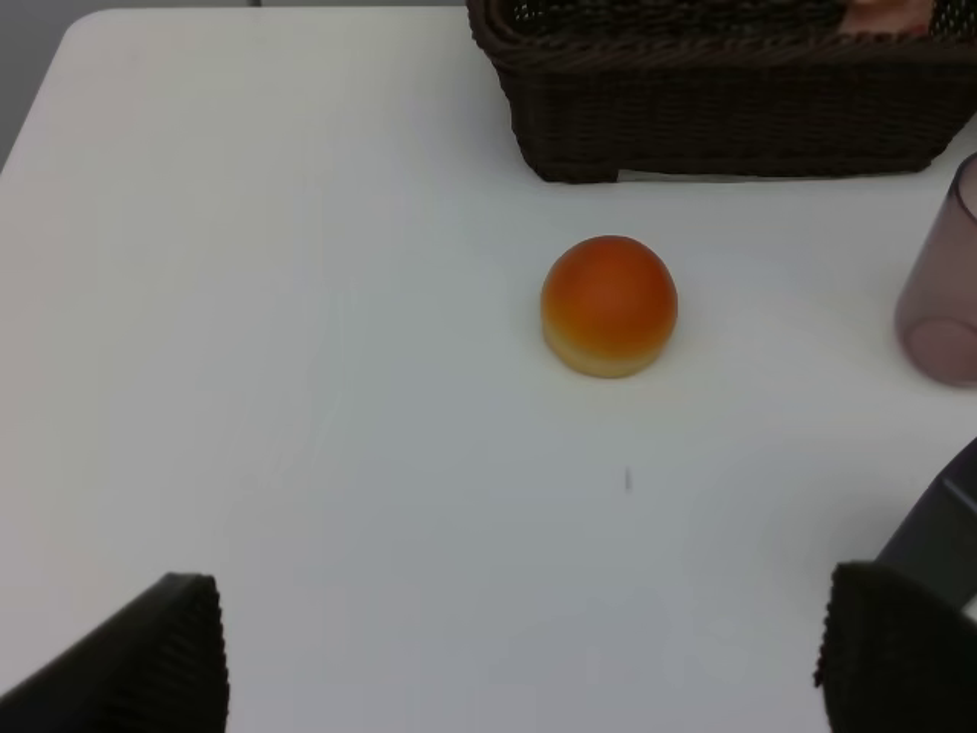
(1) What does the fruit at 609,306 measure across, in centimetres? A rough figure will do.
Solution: 6
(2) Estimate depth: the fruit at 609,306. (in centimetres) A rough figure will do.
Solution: 42
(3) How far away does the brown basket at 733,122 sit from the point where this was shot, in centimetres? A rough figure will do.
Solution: 48
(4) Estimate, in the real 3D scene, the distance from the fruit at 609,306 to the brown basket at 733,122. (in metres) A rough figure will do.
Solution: 0.14
